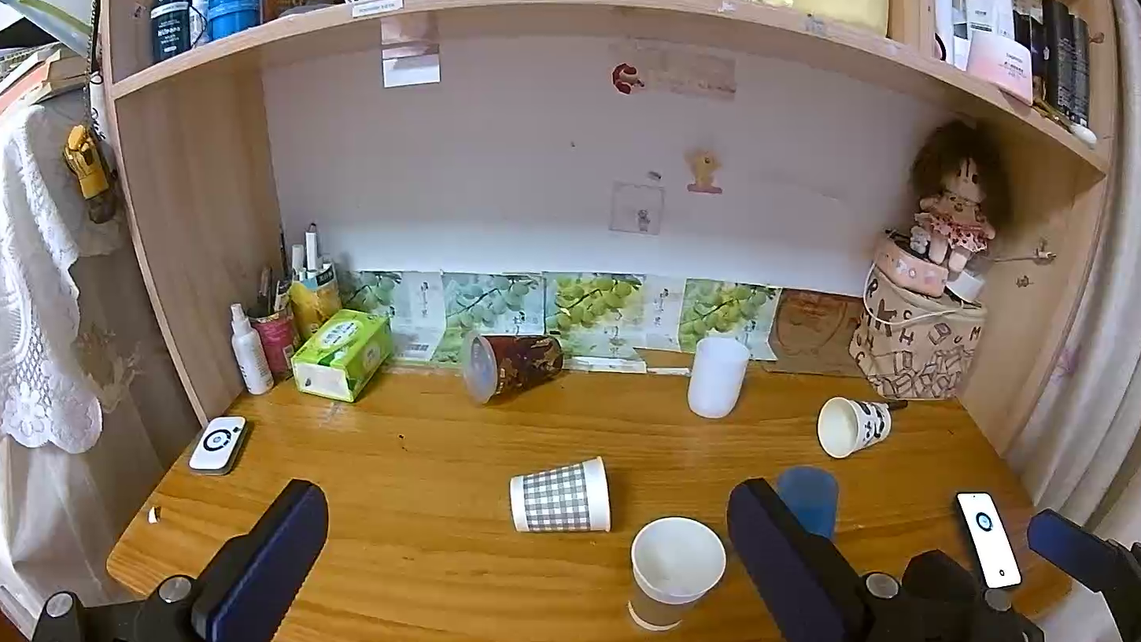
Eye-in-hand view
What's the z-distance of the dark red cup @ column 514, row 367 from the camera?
58.3 centimeters
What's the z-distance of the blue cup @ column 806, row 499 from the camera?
38.4 centimeters
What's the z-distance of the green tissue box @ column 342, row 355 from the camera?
59.1 centimeters
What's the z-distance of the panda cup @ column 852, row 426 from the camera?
46.7 centimeters
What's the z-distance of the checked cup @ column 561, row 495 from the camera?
40.6 centimeters
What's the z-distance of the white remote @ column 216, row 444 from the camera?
50.5 centimeters
